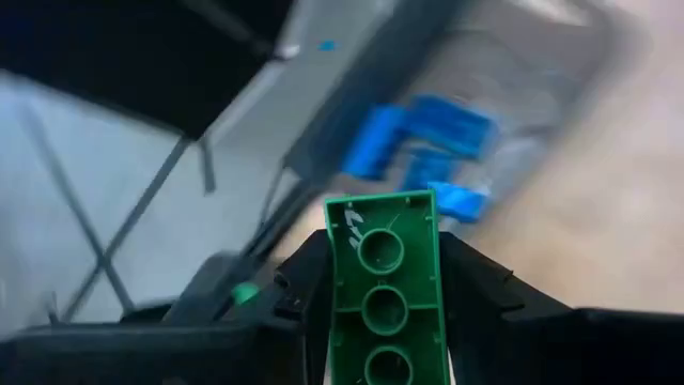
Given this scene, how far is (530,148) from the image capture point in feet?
0.894

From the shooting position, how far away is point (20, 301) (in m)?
2.075

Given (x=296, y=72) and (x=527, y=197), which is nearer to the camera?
(x=527, y=197)

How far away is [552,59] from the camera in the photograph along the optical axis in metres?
0.273

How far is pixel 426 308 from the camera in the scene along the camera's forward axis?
0.294 ft

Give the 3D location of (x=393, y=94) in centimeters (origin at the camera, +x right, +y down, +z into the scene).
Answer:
(4.3, -9.0, 30.7)

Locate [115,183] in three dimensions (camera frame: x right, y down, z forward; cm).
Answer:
(-120.9, -6.5, 181.2)

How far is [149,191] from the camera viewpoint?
5.568ft

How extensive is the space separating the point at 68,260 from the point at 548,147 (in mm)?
2399

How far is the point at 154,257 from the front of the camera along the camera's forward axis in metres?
1.636

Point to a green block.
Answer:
[384, 289]

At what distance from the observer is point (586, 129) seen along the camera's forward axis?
0.258m

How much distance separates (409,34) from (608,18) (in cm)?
15.0

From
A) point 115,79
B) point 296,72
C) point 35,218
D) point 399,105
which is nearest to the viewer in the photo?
point 399,105

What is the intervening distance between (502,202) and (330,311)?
0.226 m

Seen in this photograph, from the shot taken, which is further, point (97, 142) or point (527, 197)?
point (97, 142)

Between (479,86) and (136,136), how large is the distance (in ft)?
6.280

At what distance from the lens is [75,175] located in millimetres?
1977
